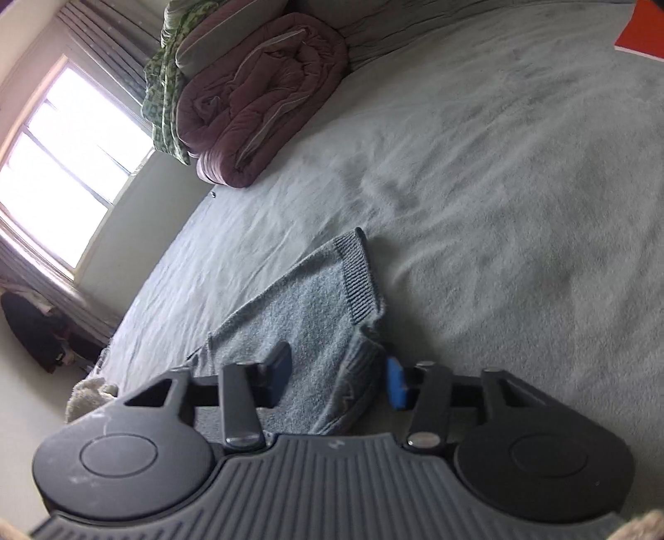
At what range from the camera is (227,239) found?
0.51m

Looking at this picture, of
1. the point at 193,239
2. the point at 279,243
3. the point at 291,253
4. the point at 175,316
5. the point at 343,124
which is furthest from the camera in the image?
the point at 193,239

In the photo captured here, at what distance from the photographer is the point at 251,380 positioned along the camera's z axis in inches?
3.76

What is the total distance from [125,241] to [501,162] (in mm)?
2500

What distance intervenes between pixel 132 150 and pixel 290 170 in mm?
2238

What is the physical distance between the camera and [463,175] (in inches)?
7.58

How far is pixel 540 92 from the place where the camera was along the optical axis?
17.3 centimetres

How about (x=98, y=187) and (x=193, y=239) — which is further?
(x=98, y=187)

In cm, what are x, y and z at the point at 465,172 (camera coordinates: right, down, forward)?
(9.2, -7.1, 19.3)

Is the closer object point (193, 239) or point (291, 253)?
point (291, 253)

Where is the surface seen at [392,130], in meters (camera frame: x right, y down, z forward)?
(0.063, -0.156, 0.304)

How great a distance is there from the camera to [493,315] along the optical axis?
0.13 m

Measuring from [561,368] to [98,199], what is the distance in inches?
106.98

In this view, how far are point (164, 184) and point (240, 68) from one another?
5.662 ft

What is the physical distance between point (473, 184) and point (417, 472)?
182 millimetres

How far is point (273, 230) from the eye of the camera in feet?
1.23

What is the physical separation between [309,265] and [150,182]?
2.27 meters

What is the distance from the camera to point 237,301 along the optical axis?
12.92 inches

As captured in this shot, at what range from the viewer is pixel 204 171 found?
0.85 metres

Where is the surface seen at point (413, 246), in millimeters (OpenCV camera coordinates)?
(50, -18, 189)

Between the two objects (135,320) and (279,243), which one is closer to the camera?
(279,243)

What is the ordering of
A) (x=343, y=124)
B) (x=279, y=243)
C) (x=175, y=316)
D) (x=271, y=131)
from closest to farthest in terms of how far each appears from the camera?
(x=279, y=243) → (x=343, y=124) → (x=175, y=316) → (x=271, y=131)

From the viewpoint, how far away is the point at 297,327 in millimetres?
214
